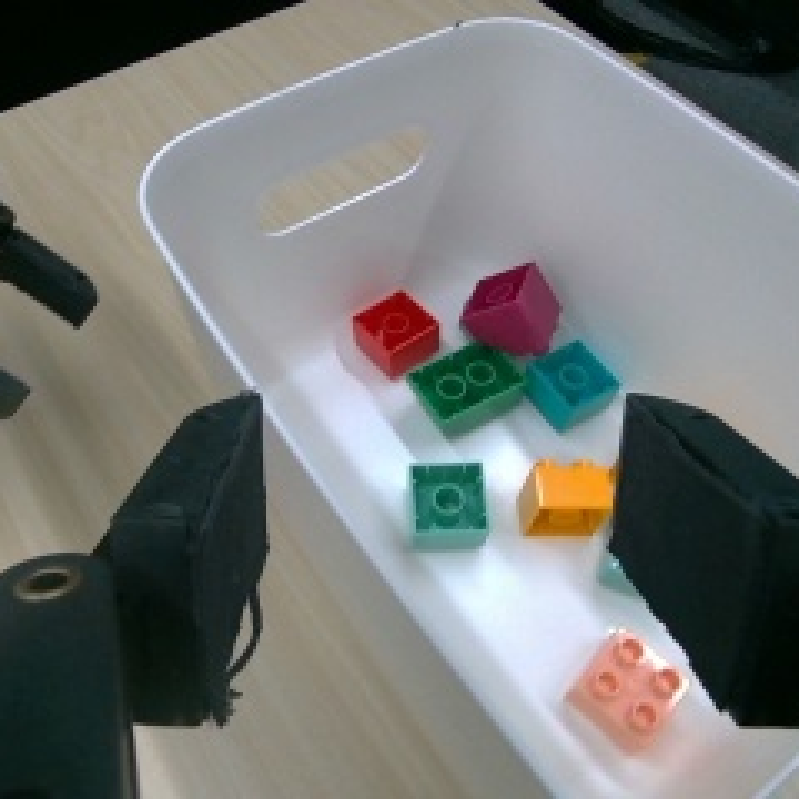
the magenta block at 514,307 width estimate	4.3 centimeters.
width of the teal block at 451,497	3.0 centimeters.
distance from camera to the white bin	26.7 centimeters.
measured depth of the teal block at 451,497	30.9 centimeters.
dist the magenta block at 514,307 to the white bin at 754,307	9.4 centimeters.
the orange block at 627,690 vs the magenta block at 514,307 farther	The magenta block.
